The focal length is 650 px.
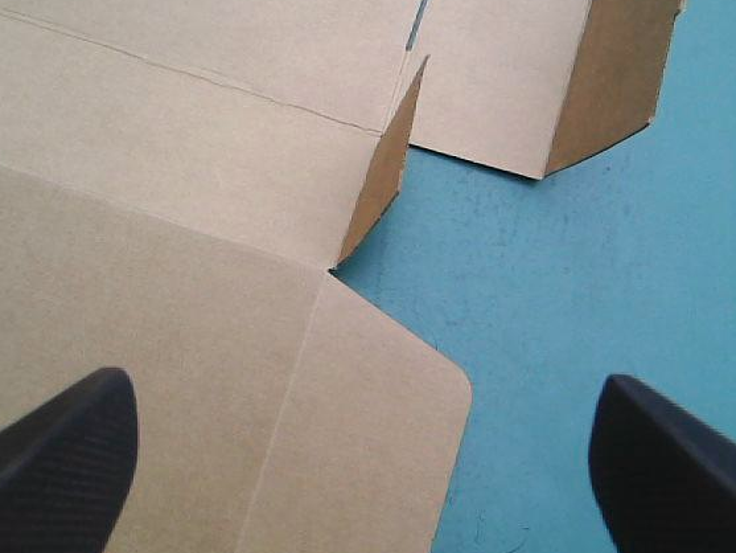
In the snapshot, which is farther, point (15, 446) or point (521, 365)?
point (521, 365)

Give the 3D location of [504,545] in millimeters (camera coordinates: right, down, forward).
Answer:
(73, 144, 362)

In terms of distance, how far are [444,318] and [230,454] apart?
0.142 metres

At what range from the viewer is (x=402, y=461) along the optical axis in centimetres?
36.8

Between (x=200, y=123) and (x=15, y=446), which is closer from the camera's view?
(x=15, y=446)

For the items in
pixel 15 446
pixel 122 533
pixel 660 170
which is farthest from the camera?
pixel 660 170

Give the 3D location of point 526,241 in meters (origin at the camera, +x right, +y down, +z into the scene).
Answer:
(0.096, -0.021, 0.396)

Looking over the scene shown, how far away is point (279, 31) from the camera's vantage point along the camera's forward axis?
1.365 feet

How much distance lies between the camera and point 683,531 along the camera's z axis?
9.5 centimetres

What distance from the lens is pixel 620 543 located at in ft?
0.374

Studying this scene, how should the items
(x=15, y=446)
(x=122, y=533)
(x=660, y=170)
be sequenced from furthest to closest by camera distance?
1. (x=660, y=170)
2. (x=122, y=533)
3. (x=15, y=446)

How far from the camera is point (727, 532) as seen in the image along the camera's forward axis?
3.31 inches

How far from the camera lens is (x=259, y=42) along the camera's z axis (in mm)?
414

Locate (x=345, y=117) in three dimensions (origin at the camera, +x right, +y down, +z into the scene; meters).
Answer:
(-0.014, -0.100, 0.406)

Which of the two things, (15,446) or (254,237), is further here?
(254,237)

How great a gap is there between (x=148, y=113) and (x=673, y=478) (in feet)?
1.236

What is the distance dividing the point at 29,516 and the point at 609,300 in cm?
35.7

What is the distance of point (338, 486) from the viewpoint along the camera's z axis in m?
0.363

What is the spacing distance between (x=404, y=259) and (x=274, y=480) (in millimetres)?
144

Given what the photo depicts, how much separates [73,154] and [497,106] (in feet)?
0.864

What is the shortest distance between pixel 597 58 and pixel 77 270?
1.079 feet

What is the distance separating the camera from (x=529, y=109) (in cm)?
41.2

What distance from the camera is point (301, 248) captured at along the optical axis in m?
0.389
